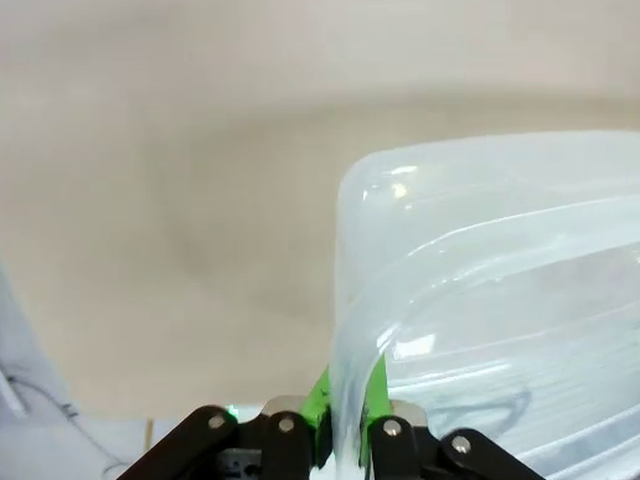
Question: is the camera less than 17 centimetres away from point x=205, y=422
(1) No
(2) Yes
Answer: (2) Yes

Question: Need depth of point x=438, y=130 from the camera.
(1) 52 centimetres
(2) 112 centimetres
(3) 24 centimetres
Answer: (3) 24 centimetres

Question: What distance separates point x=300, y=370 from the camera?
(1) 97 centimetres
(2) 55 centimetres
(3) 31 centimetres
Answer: (3) 31 centimetres

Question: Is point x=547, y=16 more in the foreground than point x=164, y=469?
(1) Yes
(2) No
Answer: (2) No

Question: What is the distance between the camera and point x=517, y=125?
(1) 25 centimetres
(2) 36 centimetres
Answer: (1) 25 centimetres

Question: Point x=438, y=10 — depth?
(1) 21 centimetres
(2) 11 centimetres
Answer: (1) 21 centimetres

